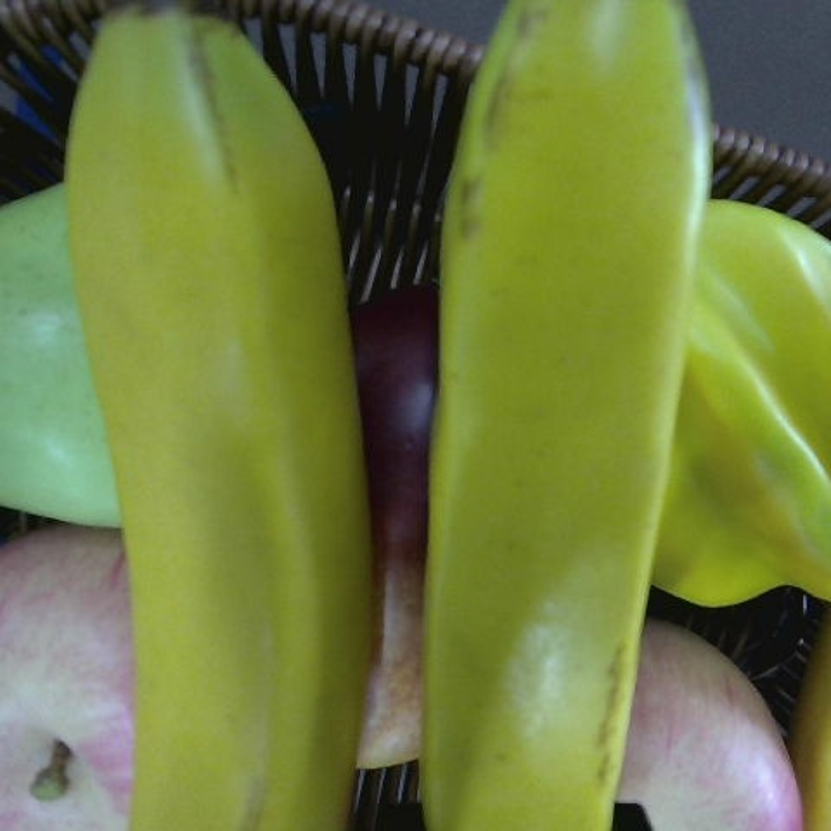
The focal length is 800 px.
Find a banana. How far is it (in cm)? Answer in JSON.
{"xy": [210, 289], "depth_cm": 10.6}
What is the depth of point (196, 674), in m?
0.131
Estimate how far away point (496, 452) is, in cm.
10.6
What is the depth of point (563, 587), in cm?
10.8
